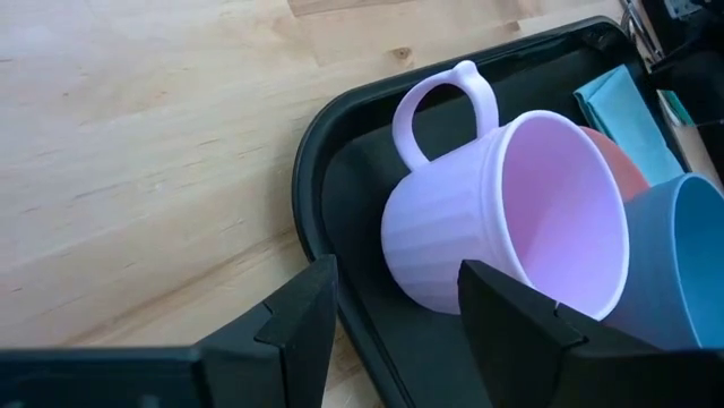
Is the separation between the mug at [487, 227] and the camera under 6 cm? No.
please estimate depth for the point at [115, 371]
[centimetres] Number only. 3.5
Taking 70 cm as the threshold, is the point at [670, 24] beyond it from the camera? No.
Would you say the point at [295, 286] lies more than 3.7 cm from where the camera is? Yes.
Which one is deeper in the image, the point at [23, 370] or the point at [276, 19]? point at [276, 19]
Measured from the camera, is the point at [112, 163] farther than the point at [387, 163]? No.
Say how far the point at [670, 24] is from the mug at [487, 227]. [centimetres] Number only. 57.6
